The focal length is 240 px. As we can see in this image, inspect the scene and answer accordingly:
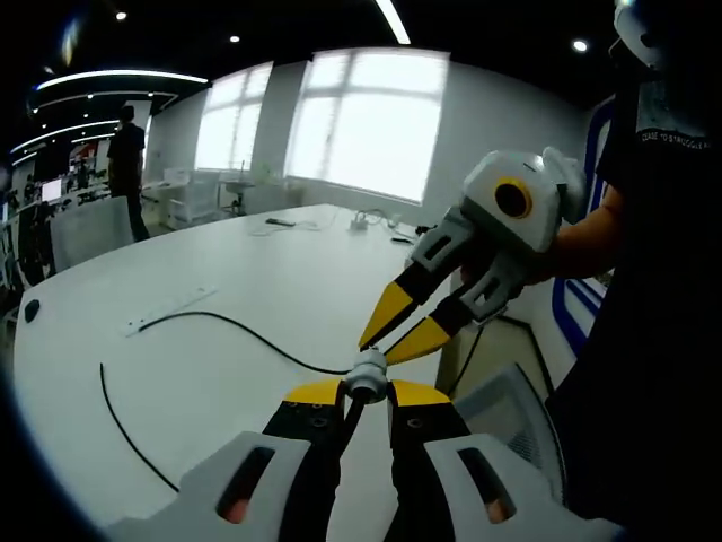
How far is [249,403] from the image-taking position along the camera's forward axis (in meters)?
0.300

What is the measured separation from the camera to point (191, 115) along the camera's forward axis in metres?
3.193

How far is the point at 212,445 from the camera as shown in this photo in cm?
21.2

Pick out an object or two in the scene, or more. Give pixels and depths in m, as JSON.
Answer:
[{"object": "gland", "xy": [367, 376], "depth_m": 0.111}]

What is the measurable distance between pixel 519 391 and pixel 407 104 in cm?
270.8

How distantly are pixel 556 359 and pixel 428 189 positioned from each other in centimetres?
205.0

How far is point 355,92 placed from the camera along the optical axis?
2.211m

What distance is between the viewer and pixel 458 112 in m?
1.887

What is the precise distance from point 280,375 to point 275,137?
10.785ft

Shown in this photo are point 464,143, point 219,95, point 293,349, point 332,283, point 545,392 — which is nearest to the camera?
point 293,349

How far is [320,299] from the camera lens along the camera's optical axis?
24.93 inches

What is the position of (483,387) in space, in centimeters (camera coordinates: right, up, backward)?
(17.7, -17.0, -29.7)

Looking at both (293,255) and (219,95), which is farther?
(219,95)

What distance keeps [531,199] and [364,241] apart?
1142 mm

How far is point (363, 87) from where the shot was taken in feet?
7.090

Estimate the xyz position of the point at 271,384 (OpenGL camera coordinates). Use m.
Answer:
(-0.157, -0.185, -0.349)

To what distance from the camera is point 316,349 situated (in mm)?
456

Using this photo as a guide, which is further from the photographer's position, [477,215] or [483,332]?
[483,332]
